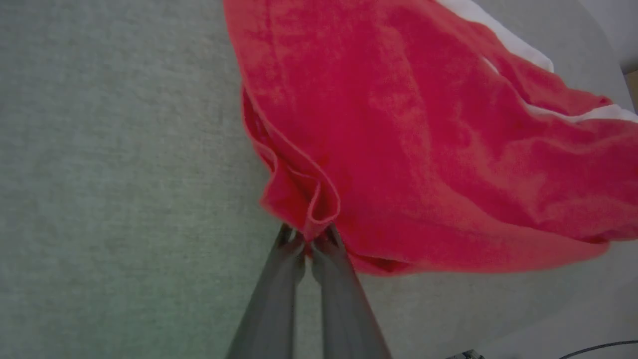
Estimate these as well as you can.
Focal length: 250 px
sensor-to-surface at (212, 264) distance (cm) = 9.6
distance camera to the surface at (214, 45) (cm) = 10.3
viewer distance to the surface at (185, 102) (cm) = 9.7
depth of the surface at (199, 83) (cm) = 9.9
depth reading for the surface at (79, 222) (cm) = 8.0
